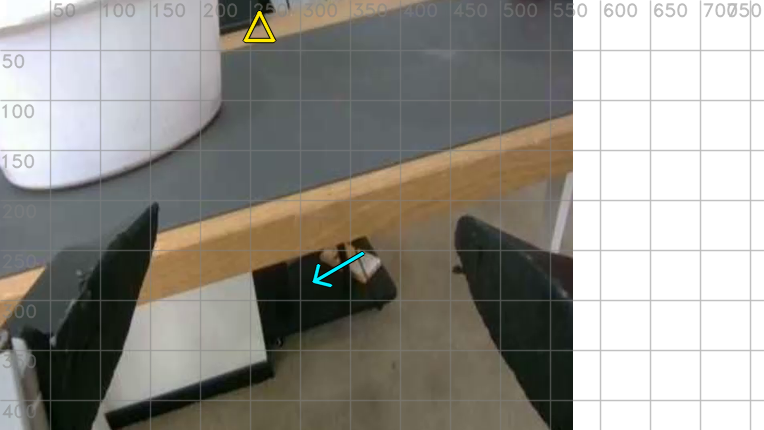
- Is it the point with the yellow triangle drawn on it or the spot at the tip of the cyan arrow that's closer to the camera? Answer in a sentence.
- I'd say the point with the yellow triangle drawn on it.
